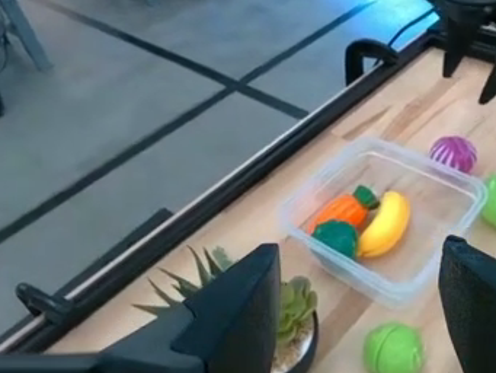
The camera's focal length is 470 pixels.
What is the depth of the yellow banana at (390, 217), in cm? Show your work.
Physical span ~ 8.0 cm
Opposite edges: (368, 257), (403, 196)
Apparent span = sqrt((403 - 368)**2 + (257 - 196)**2) = 70 px
Distance = focal length * physical span / apparent span = 470 * 8.0 / 70 = 53.7 cm
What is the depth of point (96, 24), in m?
3.17
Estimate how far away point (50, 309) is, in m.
0.47
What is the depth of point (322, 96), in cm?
227.4
